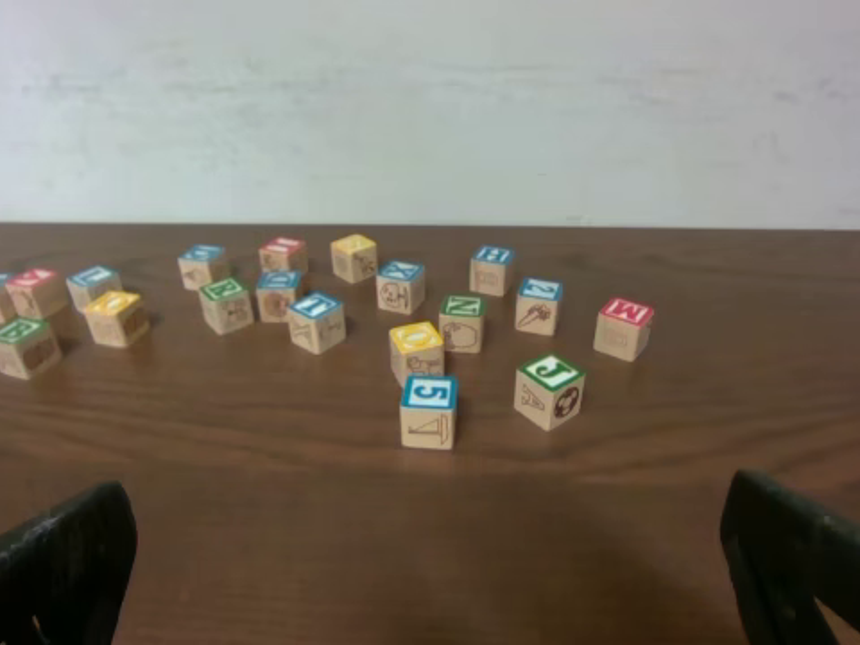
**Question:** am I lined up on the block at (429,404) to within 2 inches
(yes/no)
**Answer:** no

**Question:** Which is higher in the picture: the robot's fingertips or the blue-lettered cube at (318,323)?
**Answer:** The blue-lettered cube at (318,323) is higher in the picture.

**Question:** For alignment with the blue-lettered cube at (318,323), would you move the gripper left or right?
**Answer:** I'm going with left.

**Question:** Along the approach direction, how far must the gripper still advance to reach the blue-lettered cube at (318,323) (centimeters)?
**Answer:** 30.0 centimeters forward.

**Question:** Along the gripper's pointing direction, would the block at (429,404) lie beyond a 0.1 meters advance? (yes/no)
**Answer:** yes

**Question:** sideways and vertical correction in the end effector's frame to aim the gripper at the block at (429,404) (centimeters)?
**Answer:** Go 0.5 centimeters right and 10.7 centimeters down.

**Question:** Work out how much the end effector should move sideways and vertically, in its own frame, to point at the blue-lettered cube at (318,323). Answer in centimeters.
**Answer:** Move 7.2 centimeters left and 10.1 centimeters down.

